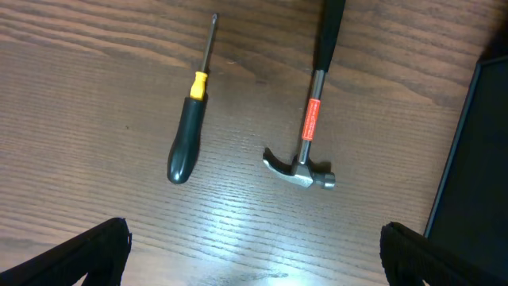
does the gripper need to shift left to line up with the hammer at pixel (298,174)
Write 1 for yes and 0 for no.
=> 0
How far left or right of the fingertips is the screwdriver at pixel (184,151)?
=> left by 61 mm
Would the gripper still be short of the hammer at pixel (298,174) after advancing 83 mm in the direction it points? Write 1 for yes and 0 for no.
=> 1
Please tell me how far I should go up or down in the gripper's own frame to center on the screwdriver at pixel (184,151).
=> down by 32 mm
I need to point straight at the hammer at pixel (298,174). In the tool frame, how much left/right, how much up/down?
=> right by 38 mm, then down by 51 mm
